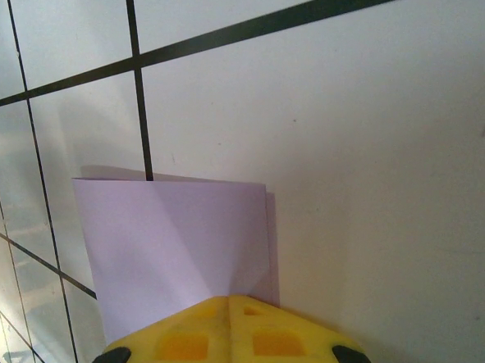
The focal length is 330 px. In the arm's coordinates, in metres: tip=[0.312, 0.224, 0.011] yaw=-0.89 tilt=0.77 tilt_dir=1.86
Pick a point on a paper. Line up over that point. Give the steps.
Paper: pixel (174, 239)
Spot straight below the gripper: (233, 310)
Offset right in the picture ≈ -0.023 m
Offset up in the picture ≈ 0.017 m
Picture right, in the arm's axes = (cos(yaw), sin(yaw)) = (cos(-0.89), sin(-0.89)) = (0.629, -0.777)
Picture up, in the arm's axes = (-sin(yaw), cos(yaw)) = (0.777, 0.629)
Move = offset right · picture right + offset up · picture up = -0.023 · (0.629, -0.777) + 0.017 · (0.777, 0.629) = (-0.001, 0.029) m
Goal = tip + move = (0.312, 0.224) + (-0.001, 0.029) = (0.311, 0.253) m
Length of the move = √((-0.001)² + 0.029²) = 0.029 m
Lined up already (within 0.02 m)? 0.029 ≥ 0.02, so no
